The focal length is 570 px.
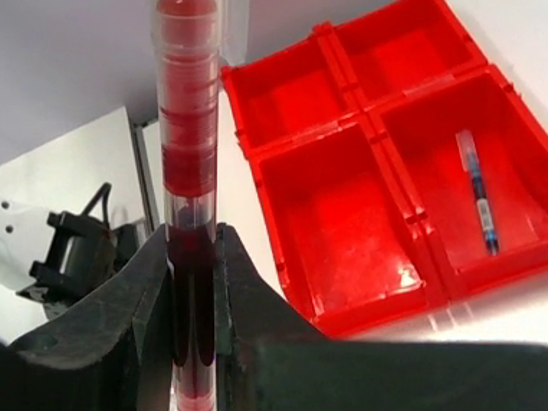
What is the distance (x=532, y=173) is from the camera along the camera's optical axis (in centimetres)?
50.5

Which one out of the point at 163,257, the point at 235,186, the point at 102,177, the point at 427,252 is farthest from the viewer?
the point at 102,177

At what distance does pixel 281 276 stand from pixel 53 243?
0.194m

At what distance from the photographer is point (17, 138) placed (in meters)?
0.741

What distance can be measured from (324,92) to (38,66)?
35.3 centimetres

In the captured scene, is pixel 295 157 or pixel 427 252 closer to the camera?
pixel 427 252

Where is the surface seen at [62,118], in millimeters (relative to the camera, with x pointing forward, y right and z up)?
(737, -287, 118)

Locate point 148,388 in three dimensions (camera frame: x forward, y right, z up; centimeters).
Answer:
(9.6, -2.1, -3.1)

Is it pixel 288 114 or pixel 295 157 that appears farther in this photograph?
pixel 288 114

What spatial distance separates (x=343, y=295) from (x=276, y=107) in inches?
9.98

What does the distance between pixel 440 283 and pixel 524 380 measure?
0.450 metres

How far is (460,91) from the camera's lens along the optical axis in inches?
20.67

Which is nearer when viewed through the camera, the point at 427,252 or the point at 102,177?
the point at 427,252

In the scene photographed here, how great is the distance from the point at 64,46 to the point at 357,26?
0.352m

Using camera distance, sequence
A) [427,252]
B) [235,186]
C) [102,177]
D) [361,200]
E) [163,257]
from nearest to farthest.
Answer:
[163,257] < [427,252] < [361,200] < [235,186] < [102,177]

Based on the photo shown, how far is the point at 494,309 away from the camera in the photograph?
0.488m

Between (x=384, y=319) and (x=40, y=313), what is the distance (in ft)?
1.249

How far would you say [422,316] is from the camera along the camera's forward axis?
1.648 ft

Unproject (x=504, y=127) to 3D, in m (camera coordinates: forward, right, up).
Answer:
(0.530, 0.208, 0.072)

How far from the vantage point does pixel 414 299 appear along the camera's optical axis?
0.475m

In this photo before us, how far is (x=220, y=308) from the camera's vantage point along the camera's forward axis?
9.1cm

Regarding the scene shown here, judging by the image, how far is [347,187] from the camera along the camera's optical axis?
58.5 centimetres

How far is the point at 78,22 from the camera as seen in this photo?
63.5 centimetres
